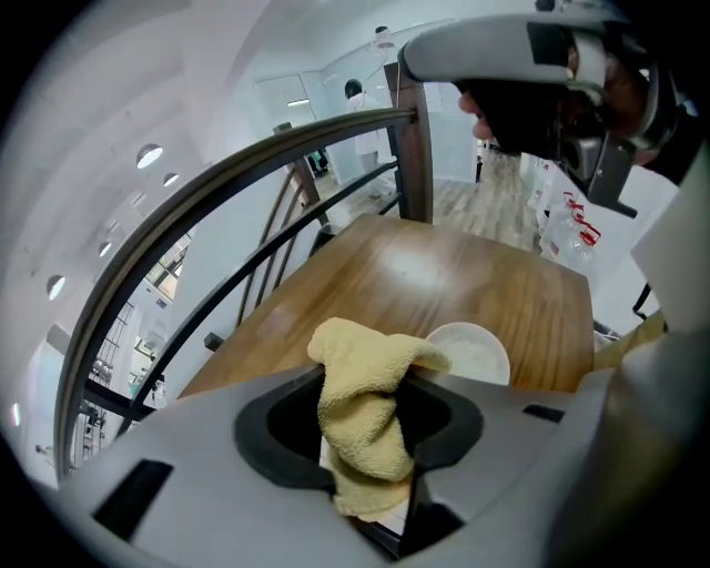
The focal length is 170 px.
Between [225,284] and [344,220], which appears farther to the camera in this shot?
[344,220]

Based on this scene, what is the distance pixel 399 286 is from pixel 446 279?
8.3cm

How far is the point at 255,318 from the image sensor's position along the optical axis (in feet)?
1.08

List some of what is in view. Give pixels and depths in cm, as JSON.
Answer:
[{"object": "bowl", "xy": [475, 353], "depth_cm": 15.5}, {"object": "cloth", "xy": [361, 382], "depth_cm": 7.3}, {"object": "dark railing", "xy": [254, 178], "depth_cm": 30.9}]

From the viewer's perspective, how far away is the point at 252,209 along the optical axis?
4.900ft

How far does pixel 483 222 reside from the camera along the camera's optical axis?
142.5 cm

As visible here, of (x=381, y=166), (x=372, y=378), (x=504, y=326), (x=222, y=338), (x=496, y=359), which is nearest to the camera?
(x=372, y=378)

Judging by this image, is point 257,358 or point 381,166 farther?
point 381,166

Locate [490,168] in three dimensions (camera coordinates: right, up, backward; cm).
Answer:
(257.0, 220.0, -227.3)

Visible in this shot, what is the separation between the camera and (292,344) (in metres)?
0.27

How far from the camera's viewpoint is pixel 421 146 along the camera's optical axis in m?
0.73

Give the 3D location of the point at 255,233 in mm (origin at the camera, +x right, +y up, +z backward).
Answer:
(-1070, 543, -1612)

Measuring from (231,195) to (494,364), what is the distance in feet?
1.72

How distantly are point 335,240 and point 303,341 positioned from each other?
0.904ft

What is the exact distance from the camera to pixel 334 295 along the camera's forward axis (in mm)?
314

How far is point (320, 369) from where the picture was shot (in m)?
0.08

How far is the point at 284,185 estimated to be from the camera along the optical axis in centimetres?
161.9

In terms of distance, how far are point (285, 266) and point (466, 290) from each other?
2.06 meters
